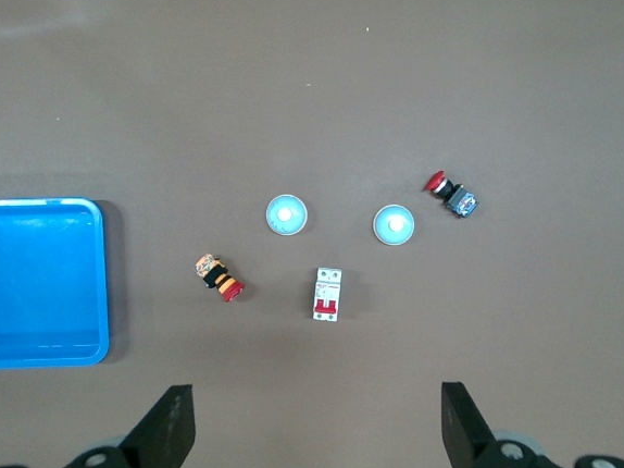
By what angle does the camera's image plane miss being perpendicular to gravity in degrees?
5 deg

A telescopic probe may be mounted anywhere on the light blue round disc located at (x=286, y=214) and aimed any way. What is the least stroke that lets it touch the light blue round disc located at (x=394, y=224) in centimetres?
10.4 cm

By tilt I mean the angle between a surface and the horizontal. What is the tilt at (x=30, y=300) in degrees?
0 deg

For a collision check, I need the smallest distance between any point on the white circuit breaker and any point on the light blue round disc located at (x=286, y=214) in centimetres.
6.4 cm

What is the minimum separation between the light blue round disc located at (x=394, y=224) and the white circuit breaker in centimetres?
7.8 cm

